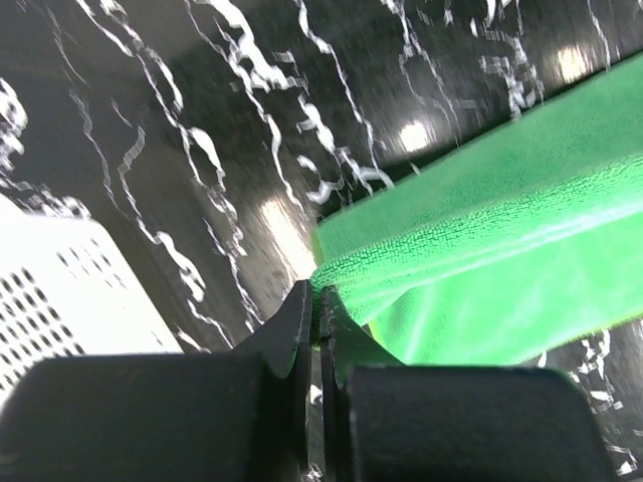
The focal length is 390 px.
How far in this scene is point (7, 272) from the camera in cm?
27.2

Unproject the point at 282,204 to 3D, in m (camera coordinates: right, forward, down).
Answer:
(-0.026, 0.254, -0.026)

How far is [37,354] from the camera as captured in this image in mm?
290

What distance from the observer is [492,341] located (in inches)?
10.50

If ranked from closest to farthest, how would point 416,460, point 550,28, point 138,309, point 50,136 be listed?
point 416,460
point 550,28
point 50,136
point 138,309

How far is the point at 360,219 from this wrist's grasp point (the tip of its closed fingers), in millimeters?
109

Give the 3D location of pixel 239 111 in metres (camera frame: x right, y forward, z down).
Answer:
(-0.051, 0.239, -0.081)

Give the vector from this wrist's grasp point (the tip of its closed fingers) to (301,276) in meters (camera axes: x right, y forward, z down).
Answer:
(-0.012, 0.119, 0.003)

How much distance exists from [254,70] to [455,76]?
4.67 inches

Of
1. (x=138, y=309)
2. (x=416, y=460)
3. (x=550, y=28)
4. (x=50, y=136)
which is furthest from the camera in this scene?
(x=138, y=309)

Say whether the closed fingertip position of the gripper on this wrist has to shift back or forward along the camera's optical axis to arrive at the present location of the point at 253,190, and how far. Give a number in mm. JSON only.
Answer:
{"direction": "forward", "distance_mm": 103}

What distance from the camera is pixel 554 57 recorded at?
0.224 metres

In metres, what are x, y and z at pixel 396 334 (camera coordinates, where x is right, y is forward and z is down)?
(0.050, 0.266, 0.061)

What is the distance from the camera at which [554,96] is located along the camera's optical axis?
230 millimetres

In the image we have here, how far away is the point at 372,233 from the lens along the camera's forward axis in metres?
0.245

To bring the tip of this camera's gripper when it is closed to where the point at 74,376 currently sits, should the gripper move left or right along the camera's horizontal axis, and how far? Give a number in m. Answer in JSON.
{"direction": "left", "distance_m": 0.020}

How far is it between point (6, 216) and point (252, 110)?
0.183 meters

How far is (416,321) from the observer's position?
263 millimetres

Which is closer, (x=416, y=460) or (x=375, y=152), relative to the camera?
(x=416, y=460)

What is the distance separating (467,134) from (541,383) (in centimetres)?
23.0

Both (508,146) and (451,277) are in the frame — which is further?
(451,277)

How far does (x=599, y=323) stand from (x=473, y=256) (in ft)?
0.610

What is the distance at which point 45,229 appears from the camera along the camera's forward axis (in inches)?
10.35

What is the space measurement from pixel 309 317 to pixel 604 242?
0.229 m

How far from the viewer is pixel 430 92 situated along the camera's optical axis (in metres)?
0.232

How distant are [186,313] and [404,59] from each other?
0.221m

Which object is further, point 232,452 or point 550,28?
point 550,28
